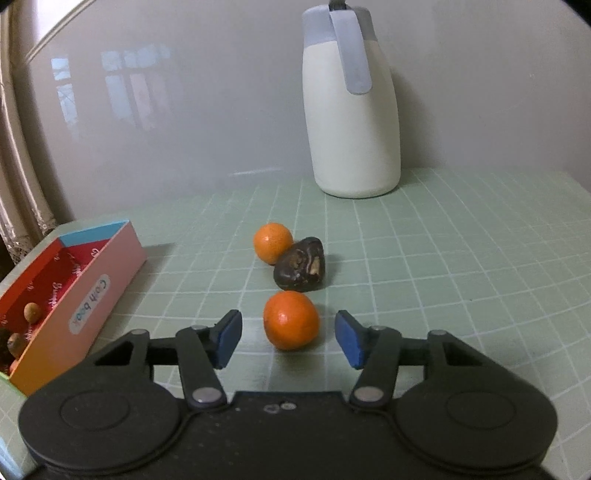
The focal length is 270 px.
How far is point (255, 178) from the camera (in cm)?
49.4
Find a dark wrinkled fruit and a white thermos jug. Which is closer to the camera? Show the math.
Dark wrinkled fruit: pixel (300, 264), depth ≈ 22.2 cm
White thermos jug: pixel (352, 100), depth ≈ 28.0 cm
Comparison: 22.2 < 28.0
Closer to the camera: dark wrinkled fruit
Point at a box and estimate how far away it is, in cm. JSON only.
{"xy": [67, 295], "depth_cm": 18.2}
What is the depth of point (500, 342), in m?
0.143
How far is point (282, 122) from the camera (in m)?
0.430
